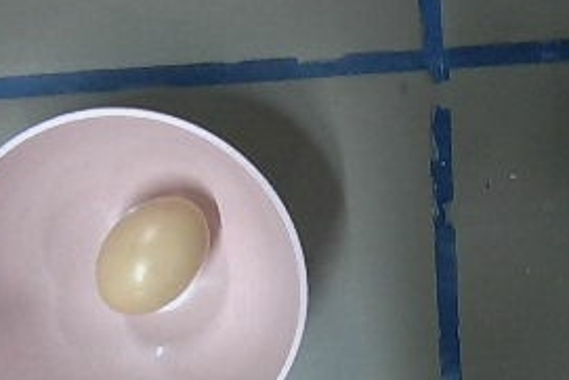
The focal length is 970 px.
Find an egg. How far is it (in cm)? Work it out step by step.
Position in the image: (150, 257)
Edges: (106, 301), (198, 209)
Apparent span = √((198 − 106)² + (301 − 209)²) = 130 px
Physical span ≈ 5.8 cm
Distance from the camera = focal length × physical span ÷ apparent span = 970 × 5.8 ÷ 130 = 43.3 cm
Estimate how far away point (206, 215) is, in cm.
45.0
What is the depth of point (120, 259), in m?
0.431
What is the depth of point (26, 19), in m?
0.439
